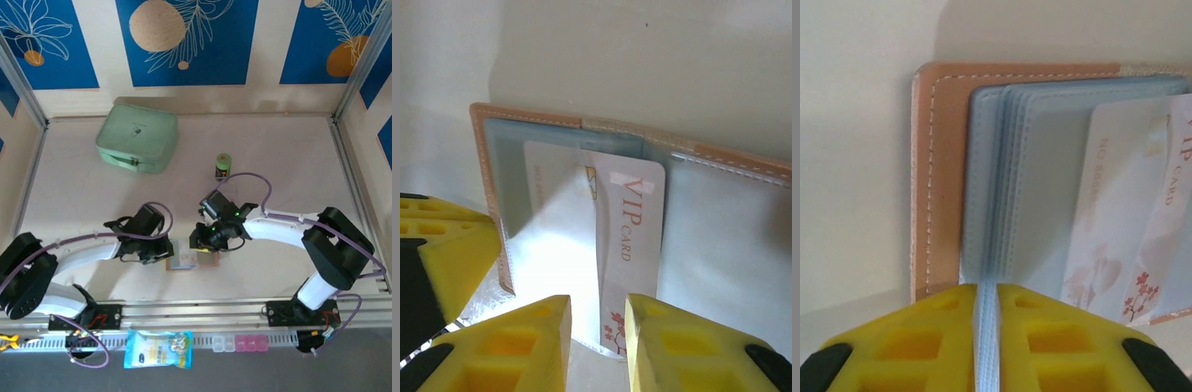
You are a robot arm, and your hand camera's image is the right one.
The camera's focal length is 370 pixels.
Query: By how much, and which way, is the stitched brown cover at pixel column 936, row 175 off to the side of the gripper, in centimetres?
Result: left: 1.1
